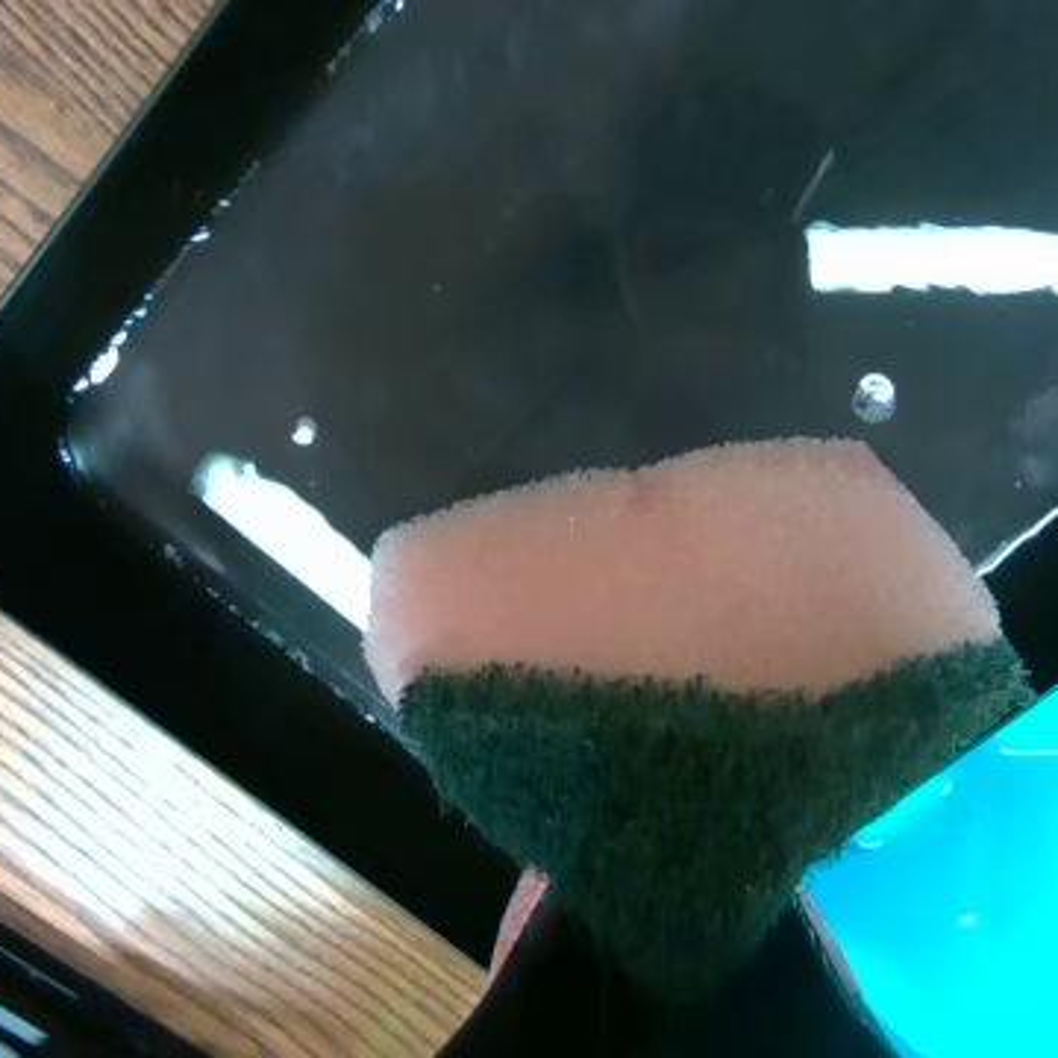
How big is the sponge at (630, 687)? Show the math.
True size ~ 4.6 cm
Endpoints: (478, 825), (877, 465)
Apparent size = sqrt((877 - 478)**2 + (825 - 465)**2) = 537 px
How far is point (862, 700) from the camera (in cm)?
6.8
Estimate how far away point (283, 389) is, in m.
0.21
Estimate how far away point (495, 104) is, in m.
0.18
